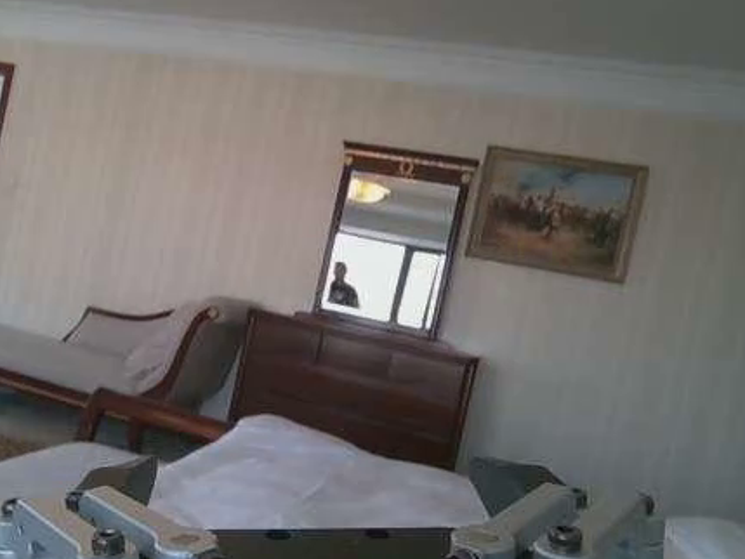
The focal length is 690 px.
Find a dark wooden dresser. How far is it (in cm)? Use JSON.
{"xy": [388, 391], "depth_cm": 320.2}
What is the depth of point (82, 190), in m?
4.18
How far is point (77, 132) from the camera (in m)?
4.20
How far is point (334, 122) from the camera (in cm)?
377.4
